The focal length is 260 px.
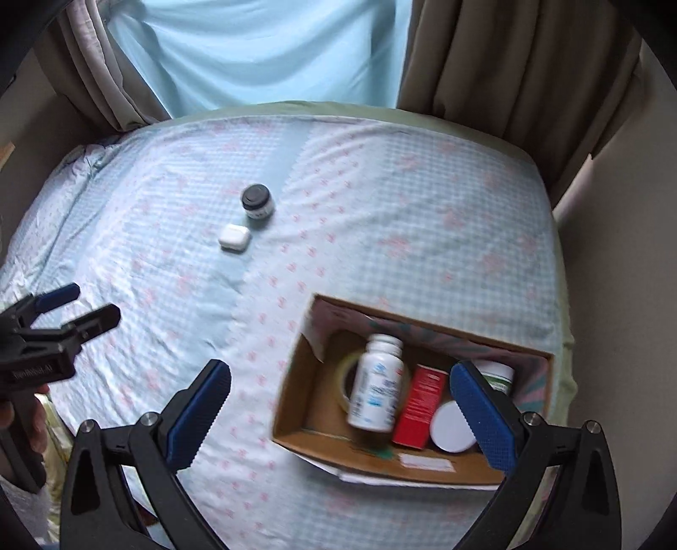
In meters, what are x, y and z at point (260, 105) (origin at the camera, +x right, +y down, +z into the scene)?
(-0.222, -0.512, 0.603)

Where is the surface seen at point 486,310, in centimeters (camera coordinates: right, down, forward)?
(22.7, 4.0, 35.3)

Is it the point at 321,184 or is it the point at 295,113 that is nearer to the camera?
the point at 321,184

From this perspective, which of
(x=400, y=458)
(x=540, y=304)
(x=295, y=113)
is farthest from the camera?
(x=295, y=113)

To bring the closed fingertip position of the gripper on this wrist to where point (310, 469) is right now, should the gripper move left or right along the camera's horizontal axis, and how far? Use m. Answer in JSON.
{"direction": "left", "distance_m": 0.038}

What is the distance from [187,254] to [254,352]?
0.23m

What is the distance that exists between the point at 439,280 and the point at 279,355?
0.847 feet

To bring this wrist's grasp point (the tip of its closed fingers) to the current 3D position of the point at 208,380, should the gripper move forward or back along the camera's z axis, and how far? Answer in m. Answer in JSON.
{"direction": "back", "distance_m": 0.041}

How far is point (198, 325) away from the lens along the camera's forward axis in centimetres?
37.7

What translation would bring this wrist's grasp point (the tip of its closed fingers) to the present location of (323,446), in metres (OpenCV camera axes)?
(-0.017, 0.148, 0.128)

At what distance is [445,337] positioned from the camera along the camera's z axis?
0.28 meters

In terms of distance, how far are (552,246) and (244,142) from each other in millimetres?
713

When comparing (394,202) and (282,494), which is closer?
(282,494)

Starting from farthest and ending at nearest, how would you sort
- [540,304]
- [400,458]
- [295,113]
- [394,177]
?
1. [295,113]
2. [394,177]
3. [540,304]
4. [400,458]

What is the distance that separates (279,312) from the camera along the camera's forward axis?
0.38 metres

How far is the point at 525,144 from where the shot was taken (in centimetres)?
51.3

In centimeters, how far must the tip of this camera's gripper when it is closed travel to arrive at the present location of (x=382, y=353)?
16.1

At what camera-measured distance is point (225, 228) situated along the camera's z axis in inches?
16.86

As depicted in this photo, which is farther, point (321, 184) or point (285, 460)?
point (321, 184)

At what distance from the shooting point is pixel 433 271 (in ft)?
1.26

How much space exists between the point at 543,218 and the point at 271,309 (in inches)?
21.66

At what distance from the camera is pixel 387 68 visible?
2.045ft

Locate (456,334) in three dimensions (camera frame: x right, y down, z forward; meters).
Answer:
(0.130, 0.055, 0.262)

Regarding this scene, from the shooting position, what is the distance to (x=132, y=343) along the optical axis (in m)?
0.37

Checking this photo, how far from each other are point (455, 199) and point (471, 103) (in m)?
0.35

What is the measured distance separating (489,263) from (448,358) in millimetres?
175

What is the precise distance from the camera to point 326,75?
687 millimetres
